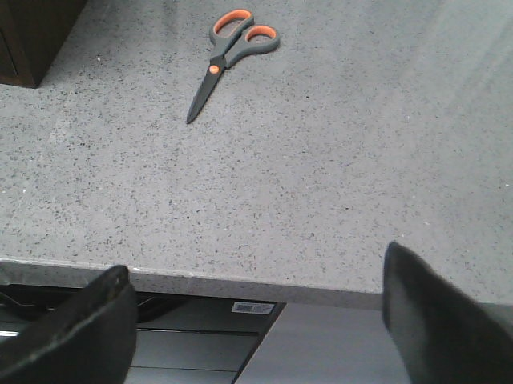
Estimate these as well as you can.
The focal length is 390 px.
Aim at the scissors image vertical direction = Up.
end effector to the scissors axial = 37.3 centimeters.
the scissors sideways correction = Left: 3.0 centimeters.
